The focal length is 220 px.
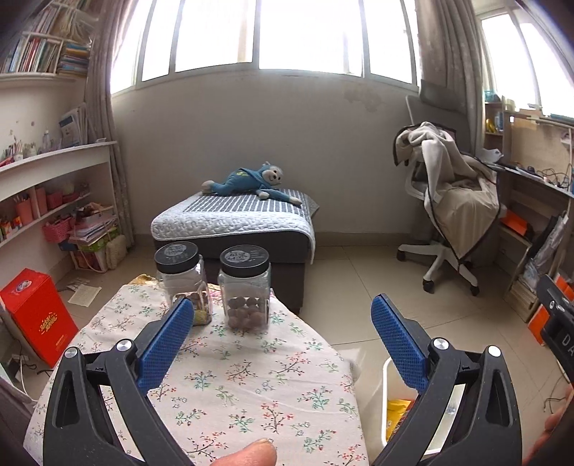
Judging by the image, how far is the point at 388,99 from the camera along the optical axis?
1.02m

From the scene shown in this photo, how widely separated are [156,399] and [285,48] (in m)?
1.53

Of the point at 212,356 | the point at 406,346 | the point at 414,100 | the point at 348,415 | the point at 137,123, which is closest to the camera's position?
the point at 406,346

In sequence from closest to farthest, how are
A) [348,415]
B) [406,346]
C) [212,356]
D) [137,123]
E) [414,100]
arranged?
1. [406,346]
2. [348,415]
3. [212,356]
4. [414,100]
5. [137,123]

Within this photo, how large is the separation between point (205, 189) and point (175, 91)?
0.68 meters

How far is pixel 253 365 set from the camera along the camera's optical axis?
35.0 cm

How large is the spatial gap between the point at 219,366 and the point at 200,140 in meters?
1.13

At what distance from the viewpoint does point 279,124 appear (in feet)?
3.55

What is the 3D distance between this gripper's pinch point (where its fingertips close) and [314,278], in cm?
94.7

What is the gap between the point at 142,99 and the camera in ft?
3.10

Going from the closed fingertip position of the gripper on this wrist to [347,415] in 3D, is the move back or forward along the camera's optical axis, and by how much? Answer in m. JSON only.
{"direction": "forward", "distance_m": 0.119}

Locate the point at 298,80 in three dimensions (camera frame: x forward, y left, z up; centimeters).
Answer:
(98.3, -8.5, 85.4)

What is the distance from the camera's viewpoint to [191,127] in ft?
3.46

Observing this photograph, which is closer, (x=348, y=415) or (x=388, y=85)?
(x=348, y=415)

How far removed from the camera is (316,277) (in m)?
1.06

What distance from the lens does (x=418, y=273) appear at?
1.06 metres

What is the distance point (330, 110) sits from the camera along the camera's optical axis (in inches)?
41.57

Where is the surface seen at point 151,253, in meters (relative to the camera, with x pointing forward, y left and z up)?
(1.214, 0.820, -0.104)

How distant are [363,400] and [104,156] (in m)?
1.64

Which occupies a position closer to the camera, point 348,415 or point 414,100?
point 348,415

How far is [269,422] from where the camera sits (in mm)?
246

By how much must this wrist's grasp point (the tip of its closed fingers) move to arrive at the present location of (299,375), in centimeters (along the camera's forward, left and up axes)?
(20.0, -2.8, -20.5)

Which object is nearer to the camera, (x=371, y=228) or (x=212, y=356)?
(x=212, y=356)

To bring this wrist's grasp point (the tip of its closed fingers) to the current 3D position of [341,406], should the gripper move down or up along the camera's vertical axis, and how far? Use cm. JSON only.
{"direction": "down", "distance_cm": 23.4}

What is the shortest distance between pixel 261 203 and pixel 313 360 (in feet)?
1.96

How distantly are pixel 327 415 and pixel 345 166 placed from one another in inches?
46.83

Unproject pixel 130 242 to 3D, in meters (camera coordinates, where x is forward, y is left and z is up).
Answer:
(1.217, 1.009, -0.031)
